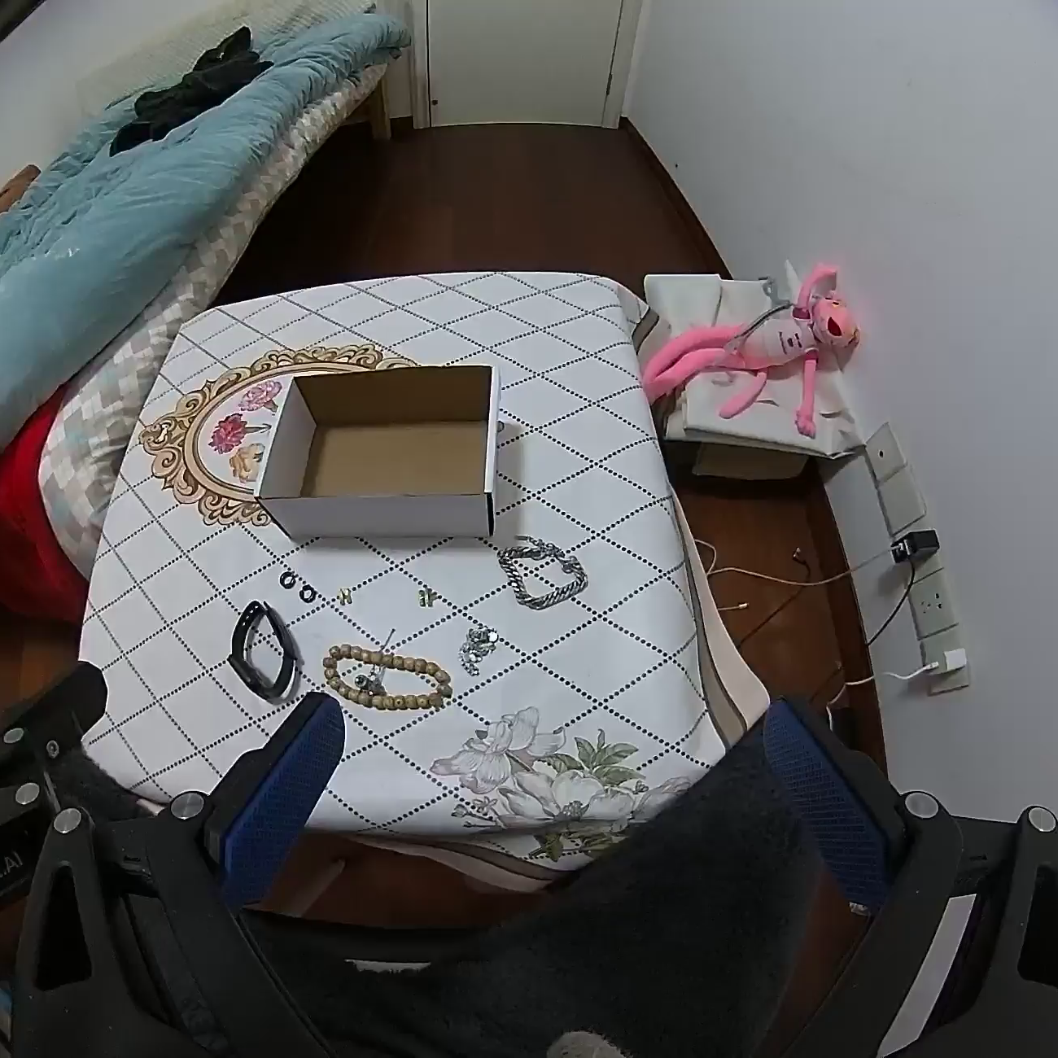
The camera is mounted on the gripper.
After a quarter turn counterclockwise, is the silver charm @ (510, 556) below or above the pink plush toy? below
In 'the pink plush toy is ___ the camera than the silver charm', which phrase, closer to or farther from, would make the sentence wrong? closer to
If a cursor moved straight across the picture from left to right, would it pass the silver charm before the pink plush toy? yes
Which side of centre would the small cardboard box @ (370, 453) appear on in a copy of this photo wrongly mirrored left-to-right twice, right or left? left
